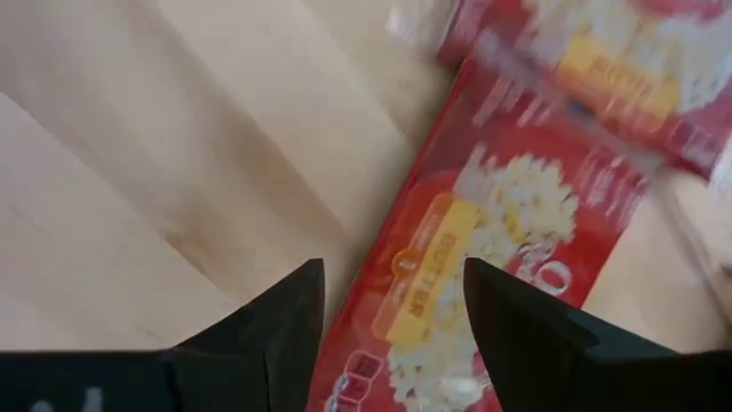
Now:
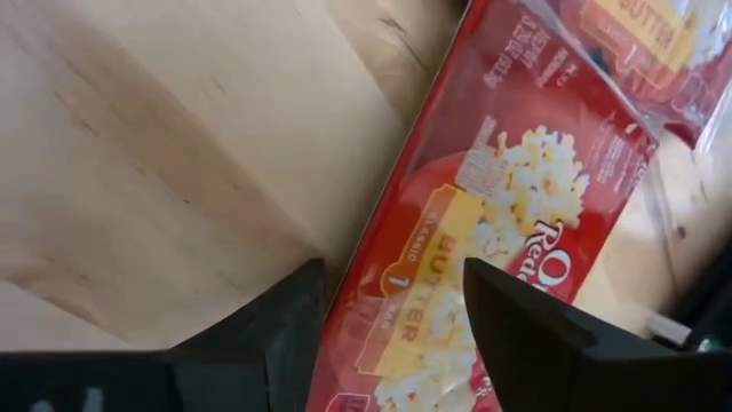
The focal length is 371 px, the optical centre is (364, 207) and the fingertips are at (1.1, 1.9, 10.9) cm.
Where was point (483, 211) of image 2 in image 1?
[478, 217]
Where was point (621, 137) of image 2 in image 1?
[608, 170]
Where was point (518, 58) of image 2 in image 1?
[499, 105]
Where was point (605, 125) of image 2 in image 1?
[589, 158]
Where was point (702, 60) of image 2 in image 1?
[692, 107]
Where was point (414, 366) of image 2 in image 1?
[421, 340]
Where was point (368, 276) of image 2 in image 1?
[382, 257]
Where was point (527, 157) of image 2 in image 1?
[515, 178]
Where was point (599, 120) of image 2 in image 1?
[583, 154]
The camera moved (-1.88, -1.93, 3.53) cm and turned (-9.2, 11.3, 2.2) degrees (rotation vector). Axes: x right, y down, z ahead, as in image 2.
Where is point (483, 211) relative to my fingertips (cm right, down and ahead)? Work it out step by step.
Match in image 1: (478, 217)
Lens distortion: small
Without the rotation = (478, 217) rotated by (9.2, -11.3, -2.2) degrees = (401, 155)
Parallax in x = 401 - 483 = -82 px
Pixels from centre = 401 - 364 = 37 px
Depth = (focal length * move right - pixels from centre * move ahead) / parallax = (371 * (-1.88) - 37 * 3.53) / (-82) = (-697.48 - 130.61) / (-82) = -828.09 / (-82) = 10.1 cm
Right of the camera = (x - centre x) * depth / focal length = (483 - 364) * 10.1 / 371 = 3.2 cm
Down from the camera = (y - centre y) * depth / focal length = (211 - 207) * 10.1 / 371 = 0.1 cm
From the fingertips = (right, down, depth) - fingertips = (3.2, 0.1, 10.1) - (1.1, 1.9, 10.9) = (2.1, -1.8, -0.8) cm
Between the fingers? no
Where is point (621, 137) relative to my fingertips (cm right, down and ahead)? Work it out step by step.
Match in image 1: (608, 170)
Lens distortion: small
Without the rotation = (608, 170) rotated by (9.2, -11.3, -2.2) degrees = (517, 108)
Parallax in x = 517 - 621 = -104 px
Pixels from centre = 517 - 364 = 153 px
Depth = (focal length * move right - pixels from centre * move ahead) / parallax = (371 * (-1.88) - 153 * 3.53) / (-104) = (-697.48 - 540.09) / (-104) = -1237.57 / (-104) = 11.9 cm
Right of the camera: about 8.4 cm
Down from the camera: about -2.3 cm
From the fingertips = (right, down, depth) - fingertips = (8.4, -2.3, 11.9) - (1.1, 1.9, 10.9) = (7.3, -4.2, 1.0) cm
Between the fingers? no
